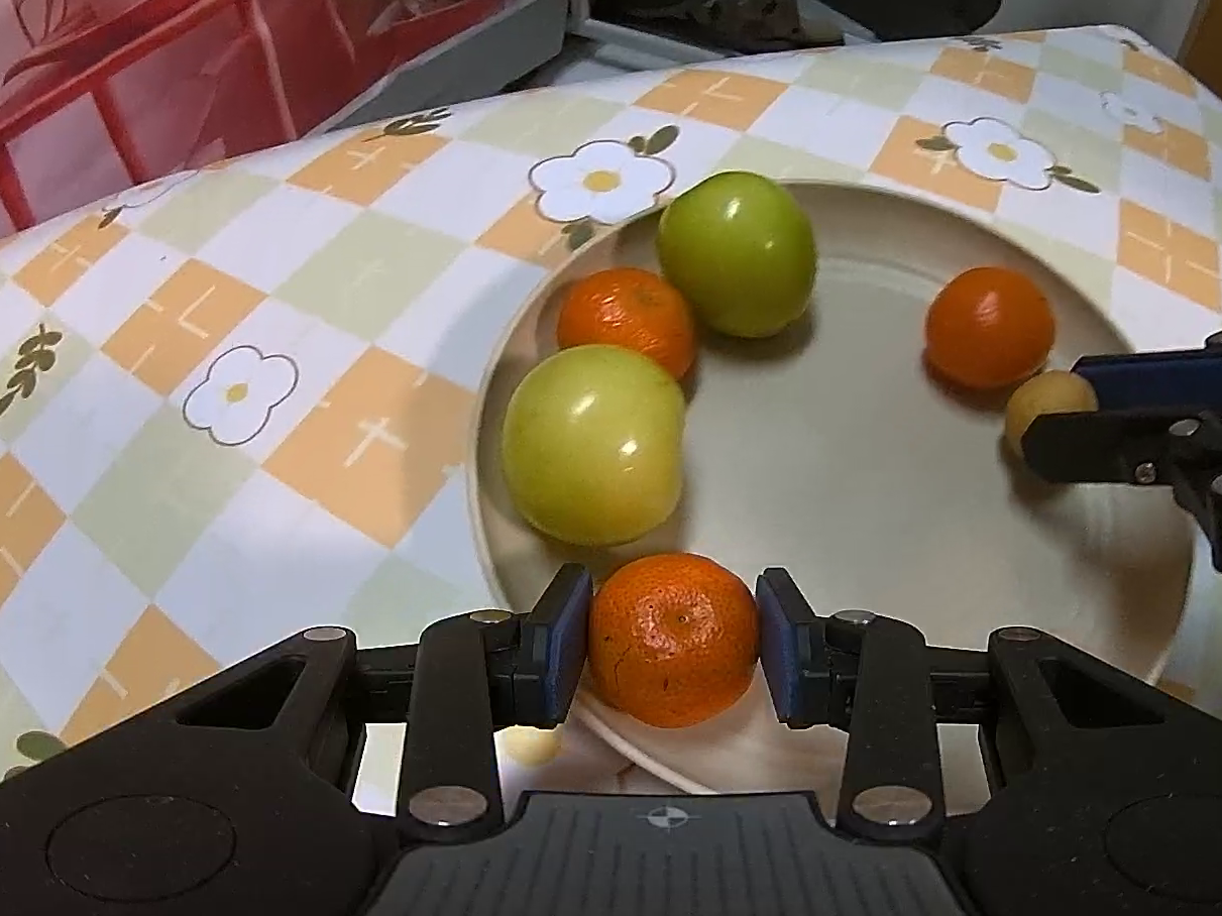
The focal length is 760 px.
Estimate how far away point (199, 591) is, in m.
0.18
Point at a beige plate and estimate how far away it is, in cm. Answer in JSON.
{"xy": [826, 463], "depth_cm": 20.9}
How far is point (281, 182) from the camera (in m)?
0.29
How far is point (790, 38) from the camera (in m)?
1.25
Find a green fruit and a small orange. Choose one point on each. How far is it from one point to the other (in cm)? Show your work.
Green fruit: at (732, 240), depth ≈ 20.8 cm
Small orange: at (670, 622), depth ≈ 13.6 cm
Difference across the image ≈ 8.8 cm
Depth difference = 20.8 - 13.6 = 7.2 cm
Distance = √(difference across the image² + depth difference²) = √(8.8² + 7.2²) = 11.4 cm
